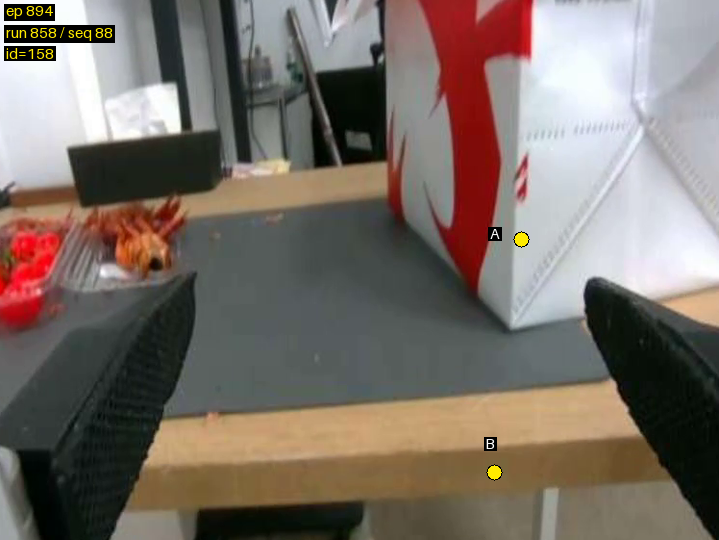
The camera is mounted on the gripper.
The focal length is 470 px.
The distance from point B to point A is 4.6 inches.
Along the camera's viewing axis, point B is 8.4 inches out.
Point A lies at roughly 11.3 inches from the camera.
